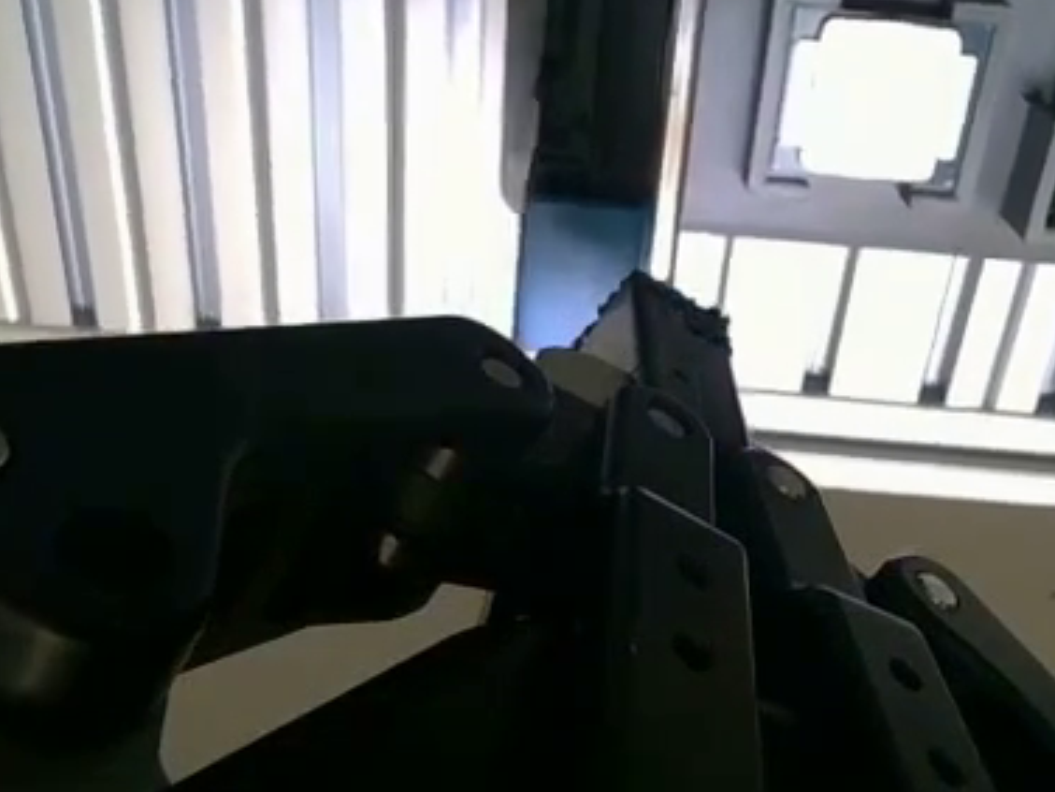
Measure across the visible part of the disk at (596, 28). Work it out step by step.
Actual size ≈ 1.9 cm
Edge pixels: (545, 25), (671, 34)
Size in the image = √((671 - 545)² + (34 - 25)²) = 126 px
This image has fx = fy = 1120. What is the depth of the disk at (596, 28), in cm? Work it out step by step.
Distance = focal length × actual size / size in the image = 1120 × 1.9 / 126 = 16.9 cm
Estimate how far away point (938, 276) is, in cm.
35.4
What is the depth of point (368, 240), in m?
0.36
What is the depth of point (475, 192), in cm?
34.6
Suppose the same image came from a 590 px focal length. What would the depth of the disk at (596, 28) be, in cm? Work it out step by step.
Distance = focal length × actual size / size in the image = 590 × 1.9 / 126 = 8.9 cm
